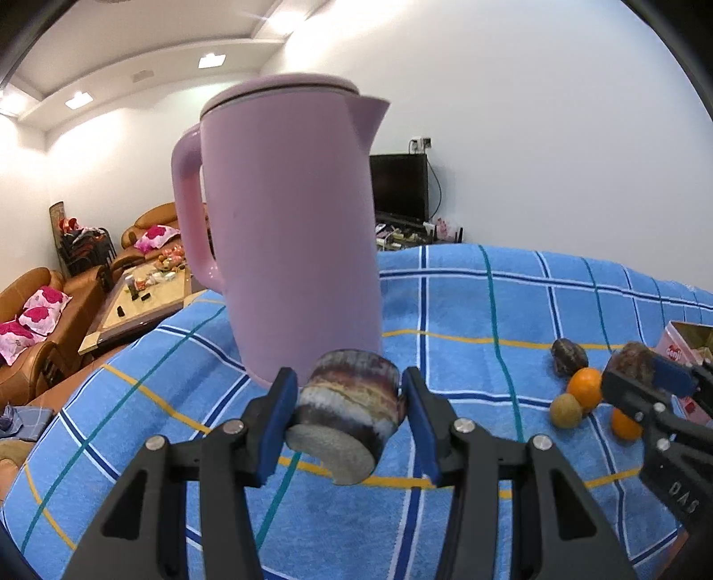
How far away does the tall pink kettle at <289, 232> sit from the point where this was shot? No need to be exact. Answer in a sentence.
From where the picture was taken, the tall pink kettle at <289, 232> is about 16 cm away.
Range to the surface at <416, 468>? No need to be exact. Answer in a sentence.
The estimated depth of the surface at <416, 468> from the camera is 14 cm.
How far off is the surface at <434, 324> from whoever took this picture? No need to be exact. Answer in a sentence.
From the viewpoint of this photo, the surface at <434, 324> is 28 cm away.
What is the range offset of the surface at <150, 203> behind the surface at <531, 159>? No need to be exact. Answer in a sentence.
The additional distance from the camera to the surface at <150, 203>, beyond the surface at <531, 159>, is 191 cm.
